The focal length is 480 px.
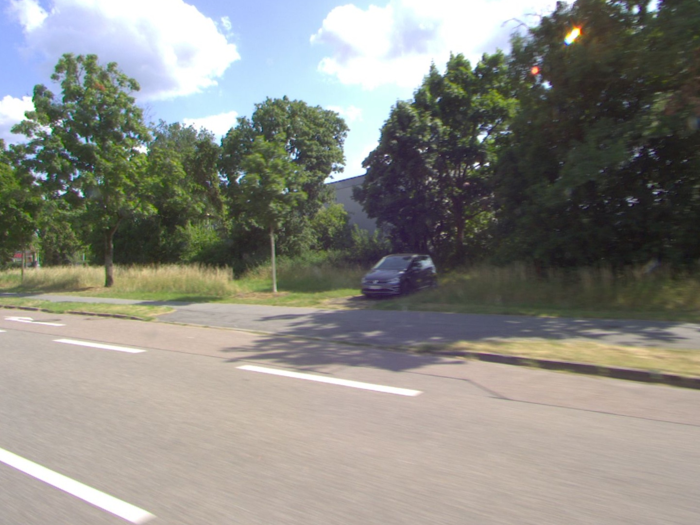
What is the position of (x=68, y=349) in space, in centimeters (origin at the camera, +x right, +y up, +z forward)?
(-533, -159, 954)

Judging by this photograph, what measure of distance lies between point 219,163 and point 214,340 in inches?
1115

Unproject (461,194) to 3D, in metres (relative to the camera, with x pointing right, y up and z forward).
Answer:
(6.65, 3.91, 27.84)

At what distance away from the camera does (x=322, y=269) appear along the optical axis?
2914 centimetres

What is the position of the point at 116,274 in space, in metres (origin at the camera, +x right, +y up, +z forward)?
(-15.16, -0.75, 32.50)

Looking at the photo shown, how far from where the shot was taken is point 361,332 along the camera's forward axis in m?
10.9

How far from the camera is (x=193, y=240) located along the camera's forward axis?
42645 millimetres

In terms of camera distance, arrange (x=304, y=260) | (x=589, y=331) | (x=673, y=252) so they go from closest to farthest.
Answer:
1. (x=589, y=331)
2. (x=673, y=252)
3. (x=304, y=260)

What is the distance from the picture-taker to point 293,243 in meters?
36.3

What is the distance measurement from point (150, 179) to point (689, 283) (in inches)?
1133

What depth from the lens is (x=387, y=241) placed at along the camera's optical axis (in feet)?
117

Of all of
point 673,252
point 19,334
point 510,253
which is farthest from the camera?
point 510,253

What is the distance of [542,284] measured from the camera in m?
16.6

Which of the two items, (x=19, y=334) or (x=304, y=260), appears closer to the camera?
(x=19, y=334)

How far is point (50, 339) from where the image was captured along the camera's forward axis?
10980 mm

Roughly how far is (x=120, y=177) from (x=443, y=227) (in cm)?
1984

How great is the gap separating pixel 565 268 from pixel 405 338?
1004 centimetres

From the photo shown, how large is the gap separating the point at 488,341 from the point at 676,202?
10.2 m

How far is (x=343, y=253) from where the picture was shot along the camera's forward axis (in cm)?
3634

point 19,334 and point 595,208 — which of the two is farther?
point 595,208

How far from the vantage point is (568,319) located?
11181mm

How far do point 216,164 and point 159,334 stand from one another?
3430 centimetres

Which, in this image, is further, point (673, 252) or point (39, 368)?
point (673, 252)
